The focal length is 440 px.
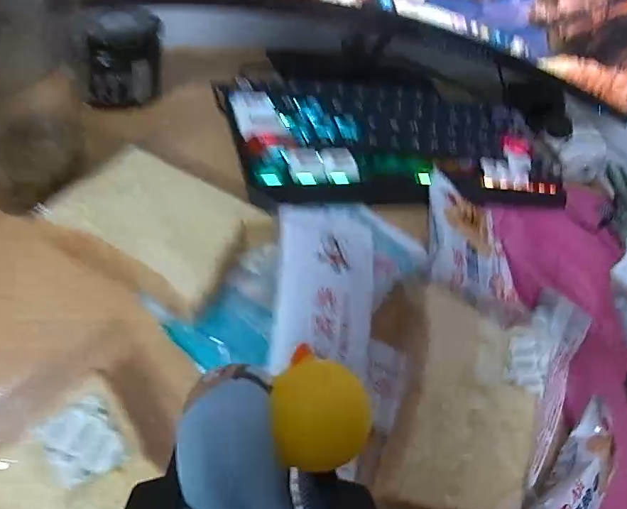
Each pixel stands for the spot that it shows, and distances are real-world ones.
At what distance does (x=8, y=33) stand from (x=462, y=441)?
0.272 meters

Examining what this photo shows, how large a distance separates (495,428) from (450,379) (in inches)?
1.34

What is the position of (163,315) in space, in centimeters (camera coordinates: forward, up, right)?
(19.6, -2.8, -7.1)

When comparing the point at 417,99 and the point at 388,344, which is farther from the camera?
the point at 417,99

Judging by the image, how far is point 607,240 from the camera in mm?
364

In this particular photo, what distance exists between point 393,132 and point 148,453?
0.852 ft

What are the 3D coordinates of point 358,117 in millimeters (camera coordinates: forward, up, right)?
(302, 99, 35)

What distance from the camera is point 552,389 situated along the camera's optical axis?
227 millimetres

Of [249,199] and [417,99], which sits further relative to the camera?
[417,99]

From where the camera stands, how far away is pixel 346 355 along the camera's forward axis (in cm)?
20.4

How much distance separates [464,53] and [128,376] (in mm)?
312

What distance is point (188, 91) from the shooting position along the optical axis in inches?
12.81

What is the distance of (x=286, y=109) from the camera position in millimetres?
288

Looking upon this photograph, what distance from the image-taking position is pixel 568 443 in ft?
0.707

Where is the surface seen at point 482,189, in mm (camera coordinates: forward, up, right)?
(311, 52, 129)

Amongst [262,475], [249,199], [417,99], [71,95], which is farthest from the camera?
[417,99]

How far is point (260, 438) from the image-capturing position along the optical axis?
0.282ft

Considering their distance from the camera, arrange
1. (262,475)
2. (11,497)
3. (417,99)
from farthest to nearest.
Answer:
(417,99)
(11,497)
(262,475)

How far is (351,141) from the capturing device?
0.287 m

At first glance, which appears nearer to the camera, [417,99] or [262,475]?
[262,475]

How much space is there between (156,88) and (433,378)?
0.898 feet

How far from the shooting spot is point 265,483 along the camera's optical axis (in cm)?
8.3

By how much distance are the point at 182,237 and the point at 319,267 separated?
0.071 m
